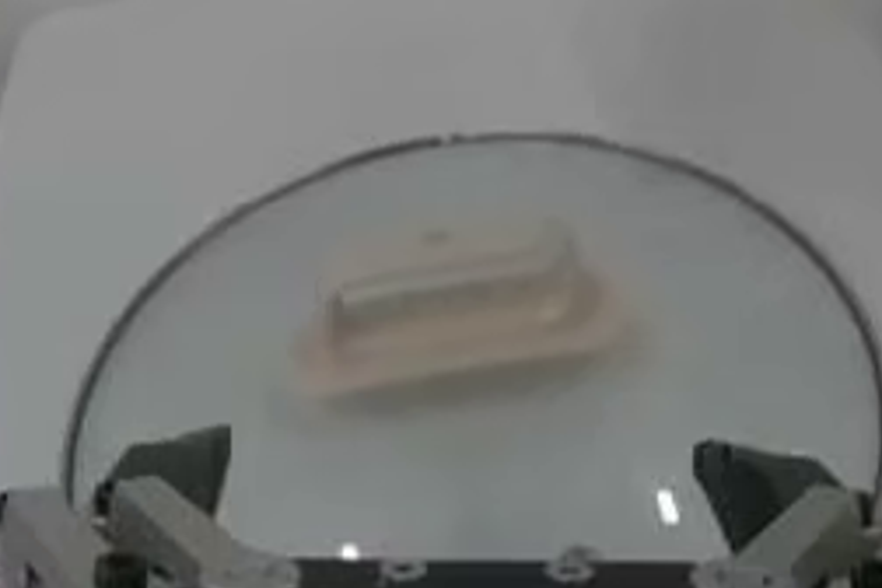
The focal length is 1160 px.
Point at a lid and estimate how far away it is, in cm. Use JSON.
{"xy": [474, 330], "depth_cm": 38.0}
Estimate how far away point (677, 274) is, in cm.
43.0
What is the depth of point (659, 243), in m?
0.445
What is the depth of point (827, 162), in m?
0.477
